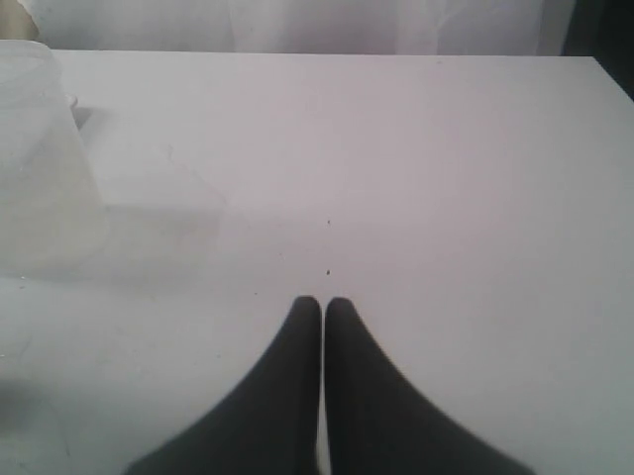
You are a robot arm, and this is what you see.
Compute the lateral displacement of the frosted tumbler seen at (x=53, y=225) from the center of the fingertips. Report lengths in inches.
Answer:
6.7 left
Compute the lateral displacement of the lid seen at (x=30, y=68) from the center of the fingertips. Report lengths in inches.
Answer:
6.5 left
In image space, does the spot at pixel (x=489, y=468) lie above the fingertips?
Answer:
no
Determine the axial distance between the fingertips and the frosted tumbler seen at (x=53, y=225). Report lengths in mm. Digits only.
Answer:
202
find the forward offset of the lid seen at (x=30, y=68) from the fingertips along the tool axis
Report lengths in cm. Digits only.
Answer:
19.9
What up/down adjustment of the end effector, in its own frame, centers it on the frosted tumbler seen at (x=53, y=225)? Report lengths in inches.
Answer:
1.8 down
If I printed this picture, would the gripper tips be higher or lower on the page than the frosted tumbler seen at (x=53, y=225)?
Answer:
lower
